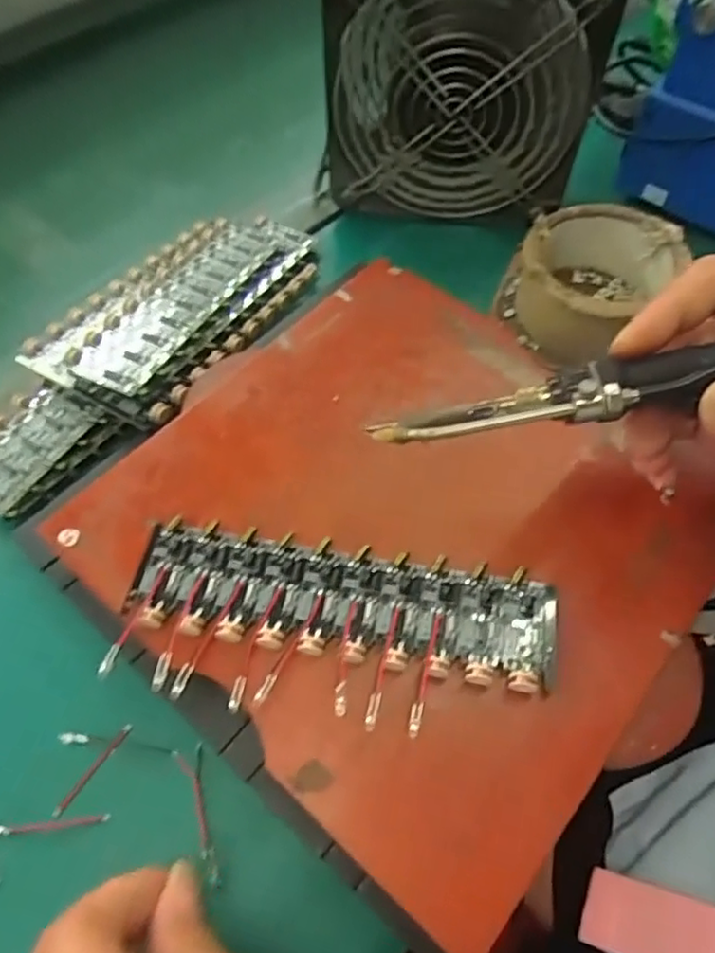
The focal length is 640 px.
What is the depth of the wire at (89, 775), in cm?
25.6
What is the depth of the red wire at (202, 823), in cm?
24.7
